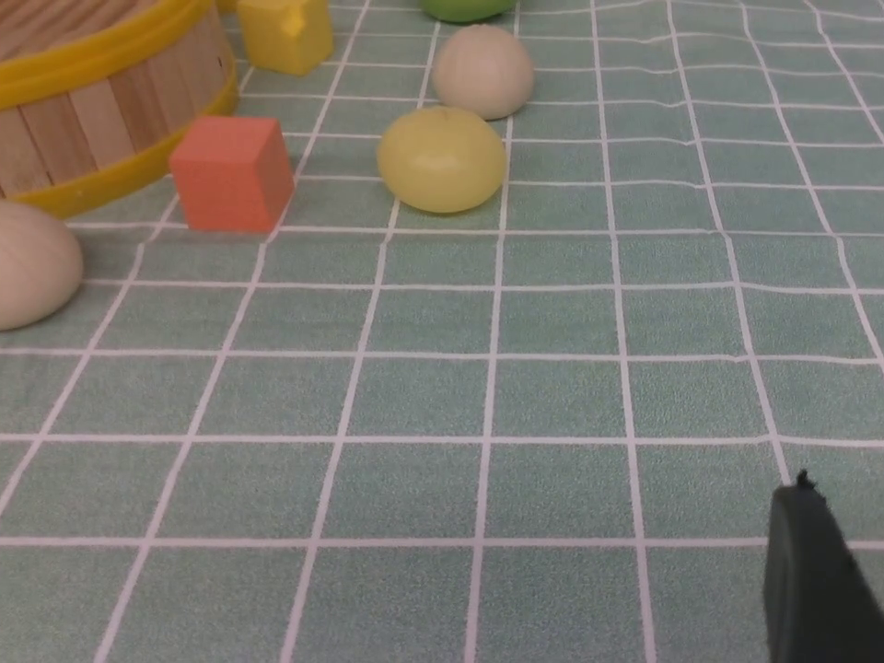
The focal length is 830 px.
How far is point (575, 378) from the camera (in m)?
0.30
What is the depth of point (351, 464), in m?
0.27
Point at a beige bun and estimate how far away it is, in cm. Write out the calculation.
Location: (19, 256)
Opposite edges: (20, 203), (20, 327)
Size in pixels = 327 - 203 = 124 px
Physical size ≈ 4.6 cm
Depth = focal length × physical size / size in pixels = 830 × 4.6 / 124 = 30.8 cm
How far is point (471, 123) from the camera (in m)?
0.36
